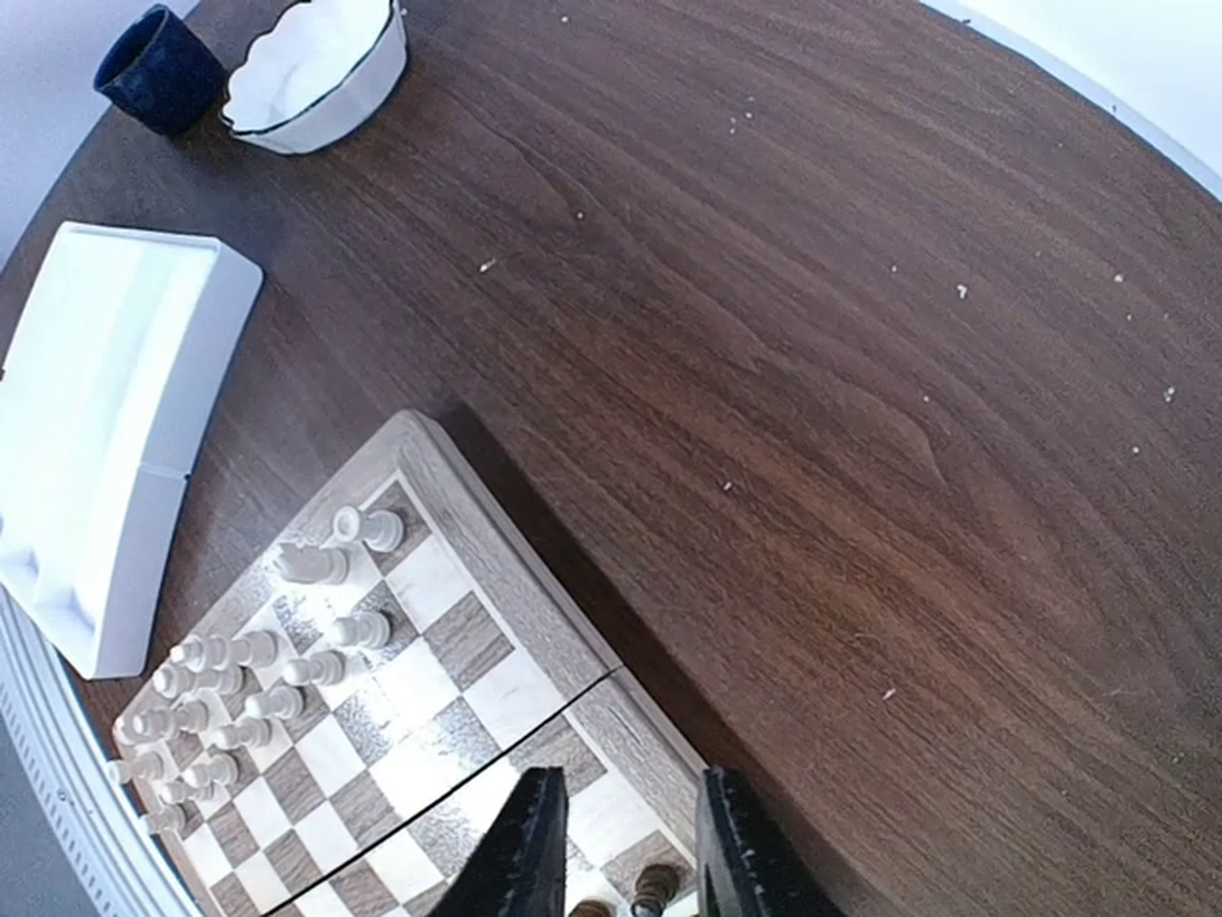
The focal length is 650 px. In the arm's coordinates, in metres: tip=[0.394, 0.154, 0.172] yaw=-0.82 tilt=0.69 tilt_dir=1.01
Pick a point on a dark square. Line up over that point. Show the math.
Dark square: pixel (468, 644)
Where the gripper would land: (715, 688)
Offset right in the picture ~ -0.094 m
Offset up in the picture ~ 0.019 m
Picture right, in the arm's axes = (cos(yaw), sin(yaw)) = (cos(-0.82), sin(-0.82)) = (0.682, -0.731)
Picture up, in the arm's axes = (-sin(yaw), cos(yaw)) = (0.731, 0.682)
Move = offset right * picture right + offset up * picture up = -0.094 * (0.682, -0.731) + 0.019 * (0.731, 0.682) = (-0.050, 0.082) m
Goal = tip + move = (0.394, 0.154) + (-0.050, 0.082) = (0.344, 0.236) m
Length of the move = sqrt((-0.050)**2 + 0.082**2) = 0.096 m
Lined up to begin with (within 0.02 m)? 0.096 >= 0.02, so no
